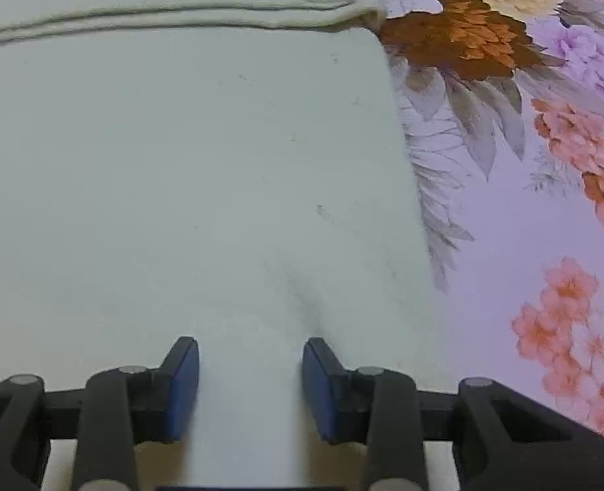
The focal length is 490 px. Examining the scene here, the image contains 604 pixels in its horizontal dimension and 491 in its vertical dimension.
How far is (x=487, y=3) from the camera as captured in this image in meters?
0.335

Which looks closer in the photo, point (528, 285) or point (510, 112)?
point (528, 285)

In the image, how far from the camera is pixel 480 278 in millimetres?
189

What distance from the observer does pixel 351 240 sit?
19.5 cm

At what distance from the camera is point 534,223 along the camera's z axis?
0.207 metres

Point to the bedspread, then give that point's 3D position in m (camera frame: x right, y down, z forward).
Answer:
(597, 116), at (0.182, -0.076, 0.256)

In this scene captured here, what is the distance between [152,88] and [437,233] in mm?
170

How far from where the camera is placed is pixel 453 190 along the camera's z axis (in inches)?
8.54

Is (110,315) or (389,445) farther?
(110,315)

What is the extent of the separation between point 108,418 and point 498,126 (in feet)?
0.778

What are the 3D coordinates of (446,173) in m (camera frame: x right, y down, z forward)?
(0.068, -0.033, 0.223)

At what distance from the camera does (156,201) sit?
20.7 cm

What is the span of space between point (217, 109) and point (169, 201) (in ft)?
0.211

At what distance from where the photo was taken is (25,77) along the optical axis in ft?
0.875

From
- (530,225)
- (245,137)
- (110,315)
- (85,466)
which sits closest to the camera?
(85,466)

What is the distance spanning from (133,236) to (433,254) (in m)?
0.123

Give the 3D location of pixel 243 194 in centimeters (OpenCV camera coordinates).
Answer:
(-2.5, -2.2, 21.0)

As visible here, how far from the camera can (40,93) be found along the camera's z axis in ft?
0.838
